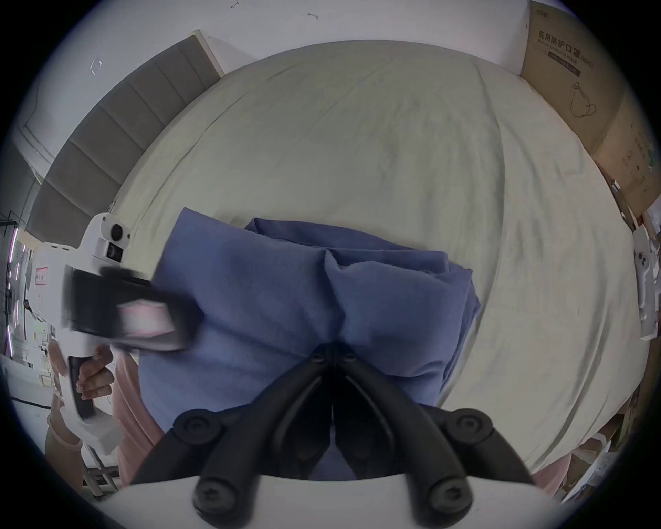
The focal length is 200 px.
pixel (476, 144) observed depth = 147 mm
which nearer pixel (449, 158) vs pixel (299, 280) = Pixel (299, 280)
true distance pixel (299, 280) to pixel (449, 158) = 175 mm
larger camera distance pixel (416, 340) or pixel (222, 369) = Pixel (222, 369)
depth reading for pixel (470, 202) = 129 mm
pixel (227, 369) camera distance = 123 mm
